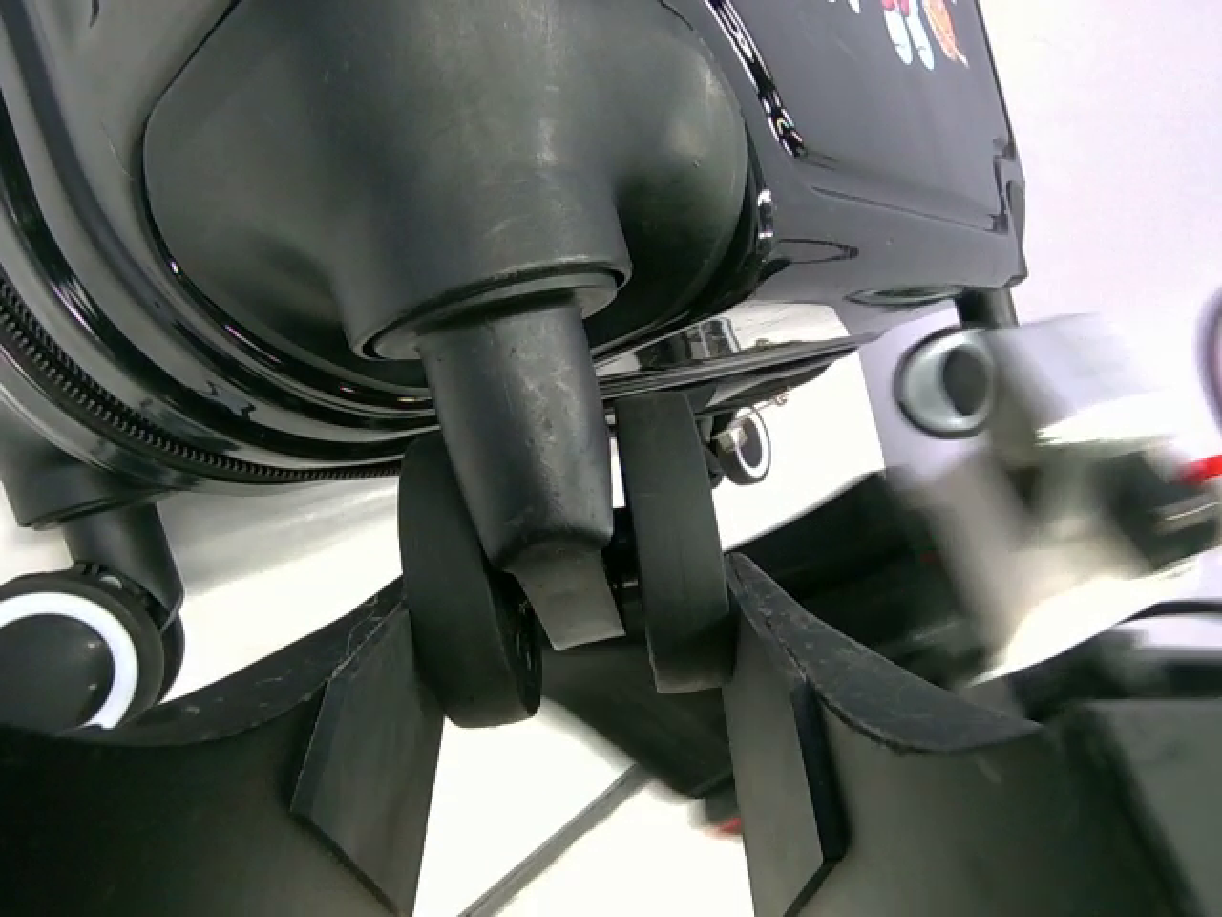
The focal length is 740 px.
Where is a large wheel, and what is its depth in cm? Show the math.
Location: (669, 495)
Opposite edges: (652, 393), (699, 688)
Span in the image = √((699 - 652)² + (688 - 393)²) = 299 px
Physical span ≈ 4.9 cm
Depth = focal length × physical span / span in the image = 740 × 4.9 / 299 = 12.1 cm
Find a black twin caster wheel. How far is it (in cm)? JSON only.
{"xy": [478, 631], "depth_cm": 11.4}
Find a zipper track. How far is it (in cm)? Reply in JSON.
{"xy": [52, 371], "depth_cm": 15.0}
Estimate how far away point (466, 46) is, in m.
0.10
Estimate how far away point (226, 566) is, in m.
0.27
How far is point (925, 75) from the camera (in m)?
0.18
